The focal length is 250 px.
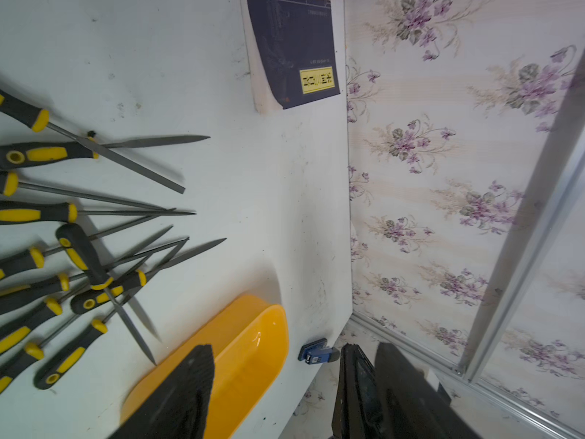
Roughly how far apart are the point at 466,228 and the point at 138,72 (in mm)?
659

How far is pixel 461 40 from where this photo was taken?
0.405 m

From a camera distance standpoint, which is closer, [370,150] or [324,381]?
[370,150]

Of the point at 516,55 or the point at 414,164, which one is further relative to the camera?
the point at 414,164

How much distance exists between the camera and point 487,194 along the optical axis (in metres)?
0.501

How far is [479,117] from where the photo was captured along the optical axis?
0.445 meters

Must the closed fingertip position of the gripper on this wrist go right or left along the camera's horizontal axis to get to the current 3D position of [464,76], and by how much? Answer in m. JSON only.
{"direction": "right", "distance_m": 0.305}

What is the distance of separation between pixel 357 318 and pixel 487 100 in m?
0.817

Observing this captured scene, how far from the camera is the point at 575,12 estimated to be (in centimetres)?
32.8

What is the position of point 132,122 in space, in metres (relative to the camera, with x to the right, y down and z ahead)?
(-0.154, -0.087, 0.238)

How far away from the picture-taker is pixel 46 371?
227mm

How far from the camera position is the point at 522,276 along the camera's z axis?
0.497 meters

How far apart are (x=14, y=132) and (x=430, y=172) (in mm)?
634

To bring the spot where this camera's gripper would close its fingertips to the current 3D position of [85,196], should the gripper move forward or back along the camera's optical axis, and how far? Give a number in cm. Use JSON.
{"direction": "forward", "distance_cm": 12.7}

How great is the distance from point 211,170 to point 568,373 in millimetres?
921

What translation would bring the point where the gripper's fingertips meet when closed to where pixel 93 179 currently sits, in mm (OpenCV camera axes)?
(-183, -83, 131)

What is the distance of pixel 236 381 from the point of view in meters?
0.460

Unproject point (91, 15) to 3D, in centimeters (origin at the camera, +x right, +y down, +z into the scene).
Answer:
(-16.1, -15.4, 19.8)

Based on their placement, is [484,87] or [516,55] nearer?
[516,55]

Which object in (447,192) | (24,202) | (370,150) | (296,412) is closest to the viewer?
(24,202)

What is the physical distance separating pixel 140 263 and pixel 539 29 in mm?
622

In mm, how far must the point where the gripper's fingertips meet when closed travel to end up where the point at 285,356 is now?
411

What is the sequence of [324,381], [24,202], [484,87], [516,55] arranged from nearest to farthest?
1. [24,202]
2. [516,55]
3. [484,87]
4. [324,381]

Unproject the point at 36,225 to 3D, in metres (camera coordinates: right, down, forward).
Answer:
(-0.211, 0.005, 0.205)

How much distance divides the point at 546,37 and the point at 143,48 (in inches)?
21.26

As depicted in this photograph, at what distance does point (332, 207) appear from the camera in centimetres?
60.3

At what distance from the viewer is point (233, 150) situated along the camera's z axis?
1.090 feet
